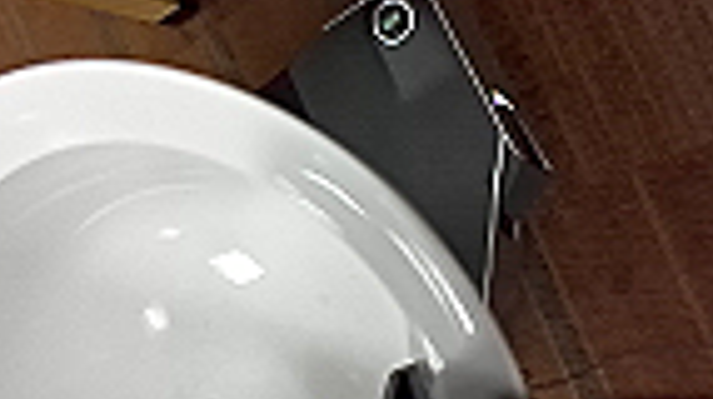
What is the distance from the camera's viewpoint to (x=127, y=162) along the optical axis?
0.16m

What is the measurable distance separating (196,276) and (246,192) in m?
0.04

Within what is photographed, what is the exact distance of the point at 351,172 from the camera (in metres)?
0.13

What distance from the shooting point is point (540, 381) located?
0.82m

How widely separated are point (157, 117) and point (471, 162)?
430 millimetres

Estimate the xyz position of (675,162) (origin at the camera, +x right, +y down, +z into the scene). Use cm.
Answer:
(49.2, -5.8, 67.1)

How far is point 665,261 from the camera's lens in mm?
699

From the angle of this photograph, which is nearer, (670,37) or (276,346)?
(276,346)

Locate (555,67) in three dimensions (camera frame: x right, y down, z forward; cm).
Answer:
(32.7, -21.7, 72.0)

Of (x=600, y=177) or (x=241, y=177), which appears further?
(x=600, y=177)

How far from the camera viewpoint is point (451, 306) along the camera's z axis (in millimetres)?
127

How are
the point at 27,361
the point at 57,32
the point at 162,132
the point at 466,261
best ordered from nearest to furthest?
the point at 162,132 < the point at 27,361 < the point at 466,261 < the point at 57,32

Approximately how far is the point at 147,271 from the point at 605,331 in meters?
0.80

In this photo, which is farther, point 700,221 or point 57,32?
point 57,32

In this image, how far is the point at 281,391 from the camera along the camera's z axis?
17.5cm

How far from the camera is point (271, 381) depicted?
0.18 meters

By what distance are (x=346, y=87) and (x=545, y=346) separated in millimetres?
589

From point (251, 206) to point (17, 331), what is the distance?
97mm

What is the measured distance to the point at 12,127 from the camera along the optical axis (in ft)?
0.48

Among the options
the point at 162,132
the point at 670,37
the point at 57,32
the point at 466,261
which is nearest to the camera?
the point at 162,132

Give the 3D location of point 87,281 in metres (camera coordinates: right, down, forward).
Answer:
(-0.103, 0.032, 0.178)

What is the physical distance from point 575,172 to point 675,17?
267 mm

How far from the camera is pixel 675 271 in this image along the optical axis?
0.69 metres
